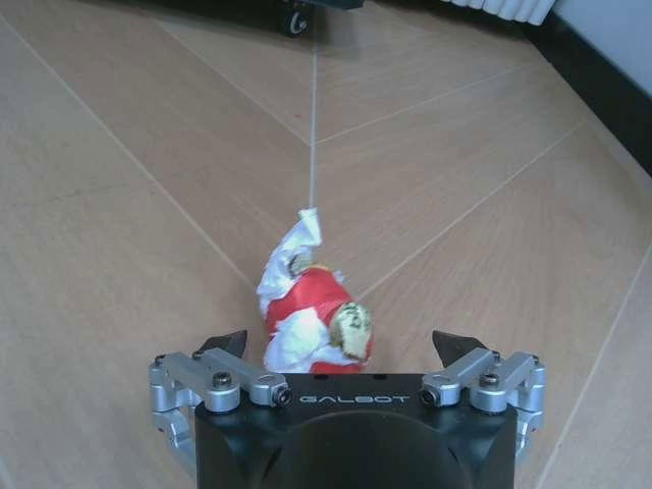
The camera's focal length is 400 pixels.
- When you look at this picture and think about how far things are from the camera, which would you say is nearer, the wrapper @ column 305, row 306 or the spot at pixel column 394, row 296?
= wrapper @ column 305, row 306
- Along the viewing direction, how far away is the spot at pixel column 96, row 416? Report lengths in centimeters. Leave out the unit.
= 18.3
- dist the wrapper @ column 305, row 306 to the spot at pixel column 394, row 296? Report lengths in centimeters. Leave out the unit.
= 9.5
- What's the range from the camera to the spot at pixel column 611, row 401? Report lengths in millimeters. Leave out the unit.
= 259
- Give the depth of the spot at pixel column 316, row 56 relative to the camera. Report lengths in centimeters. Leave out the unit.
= 49.0
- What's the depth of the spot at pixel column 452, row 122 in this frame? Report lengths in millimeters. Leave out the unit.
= 463
